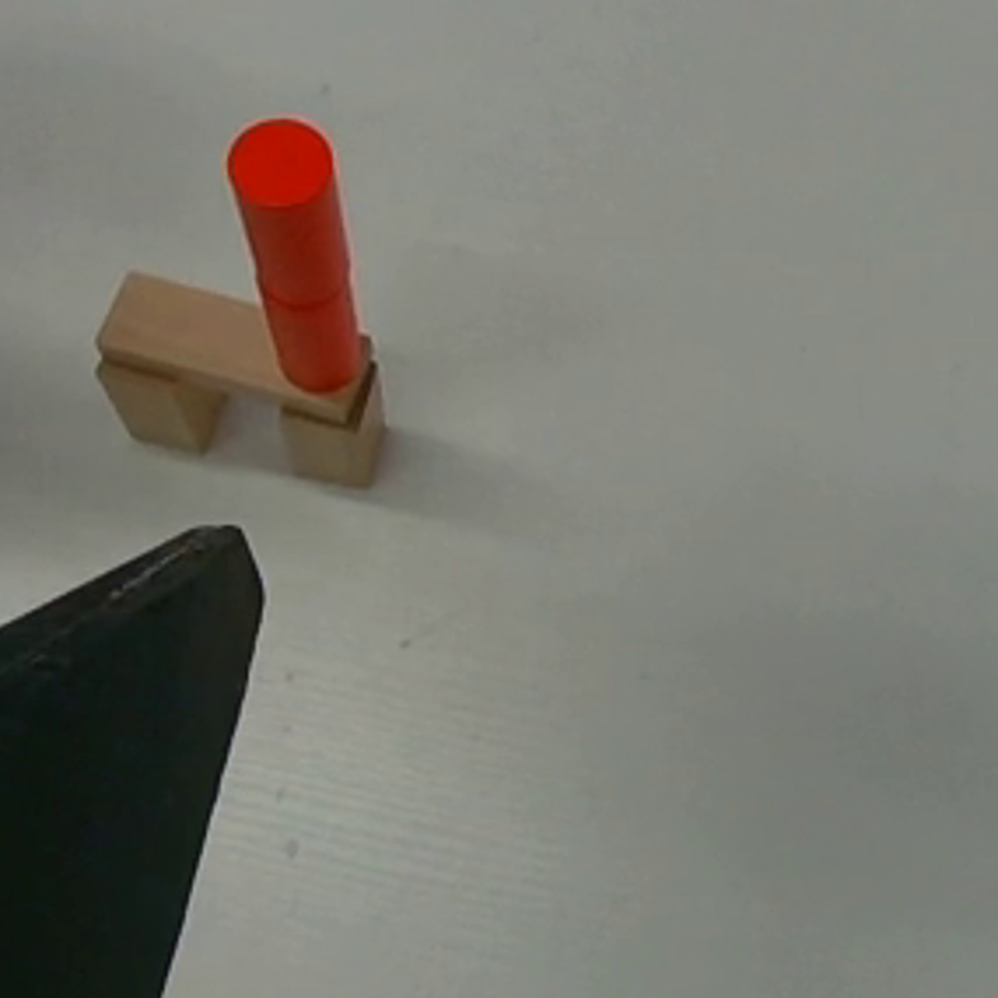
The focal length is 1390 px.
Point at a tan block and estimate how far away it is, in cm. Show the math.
Location: (166, 407)
Opposite edges: (110, 396), (215, 423)
Size in pixels = sqrt((215 - 110)^2 + (423 - 396)^2) = 108 px
Actual size ≈ 3.2 cm
Depth = focal length * actual size / size in pixels = 1390 * 3.2 / 108 = 41.2 cm
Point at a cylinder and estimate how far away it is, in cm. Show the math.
Location: (285, 159)
Opposite edges: (257, 264), (343, 247)
Size in pixels = sqrt((343 - 257)^2 + (264 - 247)^2) = 88 px
Actual size ≈ 2.1 cm
Depth = focal length * actual size / size in pixels = 1390 * 2.1 / 88 = 33.2 cm
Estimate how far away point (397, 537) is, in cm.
44.7
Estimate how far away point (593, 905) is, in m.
0.41
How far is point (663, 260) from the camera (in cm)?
50.3
